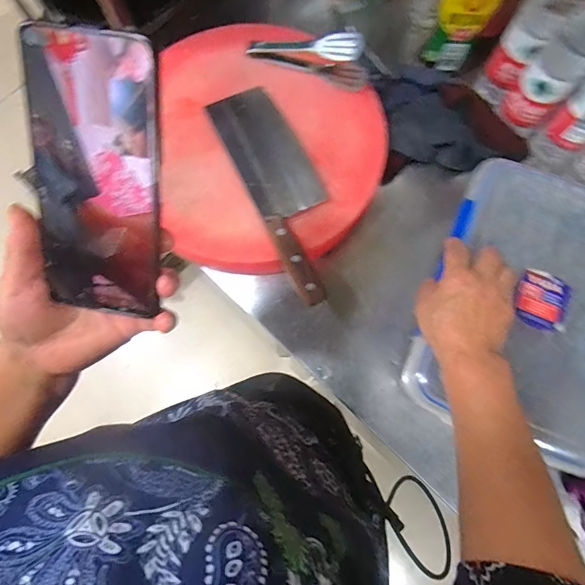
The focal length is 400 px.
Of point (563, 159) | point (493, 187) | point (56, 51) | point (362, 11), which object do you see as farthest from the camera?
point (362, 11)

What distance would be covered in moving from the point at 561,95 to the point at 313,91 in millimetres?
328

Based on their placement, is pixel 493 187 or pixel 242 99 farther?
pixel 242 99

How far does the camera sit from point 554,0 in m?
0.478

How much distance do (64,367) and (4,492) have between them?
118mm

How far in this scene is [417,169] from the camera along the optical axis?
1.969 feet

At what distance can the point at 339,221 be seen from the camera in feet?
1.700

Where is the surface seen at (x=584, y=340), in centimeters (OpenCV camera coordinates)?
(31.1, 5.1, 42.5)

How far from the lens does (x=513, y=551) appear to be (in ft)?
0.808

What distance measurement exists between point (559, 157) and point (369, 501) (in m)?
0.567

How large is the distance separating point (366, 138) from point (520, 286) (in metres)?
0.277

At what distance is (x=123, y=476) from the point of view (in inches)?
7.75

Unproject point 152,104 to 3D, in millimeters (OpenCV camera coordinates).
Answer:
(-75, -100, 212)

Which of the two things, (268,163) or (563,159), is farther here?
(563,159)

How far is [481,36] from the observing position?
0.629 m

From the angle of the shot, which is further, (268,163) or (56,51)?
(268,163)

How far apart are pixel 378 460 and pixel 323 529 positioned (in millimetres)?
363

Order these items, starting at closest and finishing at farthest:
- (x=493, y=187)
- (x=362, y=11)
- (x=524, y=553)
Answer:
1. (x=524, y=553)
2. (x=493, y=187)
3. (x=362, y=11)

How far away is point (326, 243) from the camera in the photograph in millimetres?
519

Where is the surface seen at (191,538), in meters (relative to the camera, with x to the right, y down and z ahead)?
(-0.045, 0.109, 0.177)

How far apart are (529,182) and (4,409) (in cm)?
55.8

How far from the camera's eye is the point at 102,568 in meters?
0.156

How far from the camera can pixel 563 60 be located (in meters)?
0.498
